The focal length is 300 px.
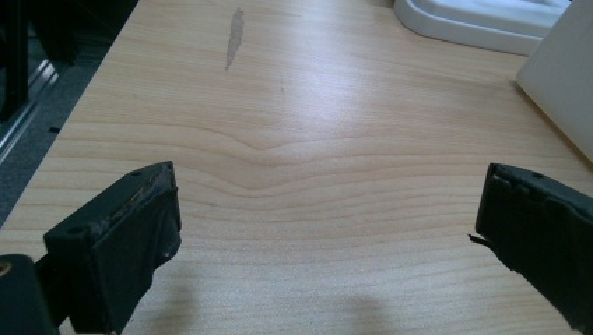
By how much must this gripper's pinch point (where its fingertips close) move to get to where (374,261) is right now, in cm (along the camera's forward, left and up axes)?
(0.9, -2.2, -3.1)

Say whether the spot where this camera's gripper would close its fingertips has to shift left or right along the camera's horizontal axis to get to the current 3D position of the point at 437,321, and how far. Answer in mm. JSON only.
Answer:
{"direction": "right", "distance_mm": 42}

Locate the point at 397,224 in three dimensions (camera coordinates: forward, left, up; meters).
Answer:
(0.137, -0.046, -0.025)

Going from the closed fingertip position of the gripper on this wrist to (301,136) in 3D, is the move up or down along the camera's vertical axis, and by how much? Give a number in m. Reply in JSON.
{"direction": "up", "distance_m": 0.024}

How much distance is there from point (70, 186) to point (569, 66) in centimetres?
28.6

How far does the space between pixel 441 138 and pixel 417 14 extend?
0.15m

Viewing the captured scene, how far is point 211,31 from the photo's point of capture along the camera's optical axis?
8.48 inches

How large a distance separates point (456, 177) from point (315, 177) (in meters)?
0.08

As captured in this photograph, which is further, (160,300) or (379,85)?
(379,85)

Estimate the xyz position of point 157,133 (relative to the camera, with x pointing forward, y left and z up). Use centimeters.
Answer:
(14.4, 6.6, 1.6)

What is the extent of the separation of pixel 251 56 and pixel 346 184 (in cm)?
11.5

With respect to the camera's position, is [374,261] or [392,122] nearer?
[374,261]

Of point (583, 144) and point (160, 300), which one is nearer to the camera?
point (160, 300)

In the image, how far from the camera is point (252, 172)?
140mm

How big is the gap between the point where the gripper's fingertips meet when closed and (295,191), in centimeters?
2.6

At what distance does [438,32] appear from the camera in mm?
277

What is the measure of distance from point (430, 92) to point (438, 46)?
0.283 ft

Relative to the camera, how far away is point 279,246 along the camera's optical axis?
11.9 cm

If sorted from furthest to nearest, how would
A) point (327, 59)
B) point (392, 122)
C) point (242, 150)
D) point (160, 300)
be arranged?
1. point (327, 59)
2. point (392, 122)
3. point (242, 150)
4. point (160, 300)

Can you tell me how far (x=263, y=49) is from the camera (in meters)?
0.21

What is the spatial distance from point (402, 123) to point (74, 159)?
171 mm

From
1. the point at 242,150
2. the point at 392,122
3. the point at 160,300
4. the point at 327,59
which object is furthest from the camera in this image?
the point at 327,59

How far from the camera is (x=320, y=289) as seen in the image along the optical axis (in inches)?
4.38

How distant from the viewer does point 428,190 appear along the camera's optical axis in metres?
0.15

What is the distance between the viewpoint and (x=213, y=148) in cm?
14.5

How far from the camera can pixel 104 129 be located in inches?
5.51

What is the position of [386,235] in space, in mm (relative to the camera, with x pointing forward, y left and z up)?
(132, -39, -29)
